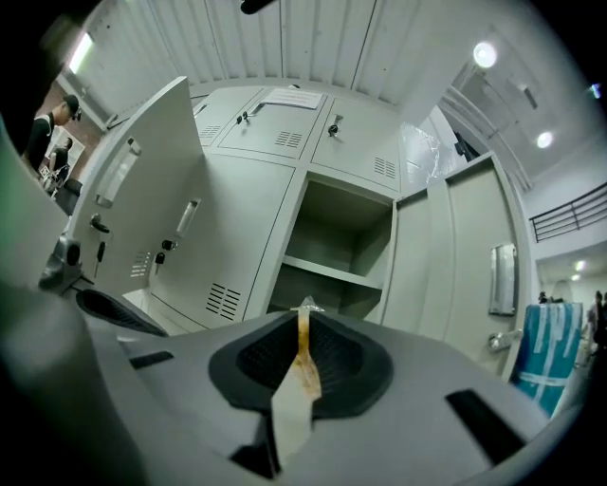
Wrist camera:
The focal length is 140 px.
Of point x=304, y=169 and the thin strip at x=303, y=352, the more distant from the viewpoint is point x=304, y=169.
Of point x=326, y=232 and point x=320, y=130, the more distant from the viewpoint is point x=326, y=232.
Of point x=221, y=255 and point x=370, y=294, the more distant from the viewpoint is point x=370, y=294.
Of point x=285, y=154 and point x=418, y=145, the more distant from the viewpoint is point x=418, y=145.
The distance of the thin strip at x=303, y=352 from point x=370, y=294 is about 38.4 cm.
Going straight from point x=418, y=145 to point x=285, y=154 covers 56.5 cm.
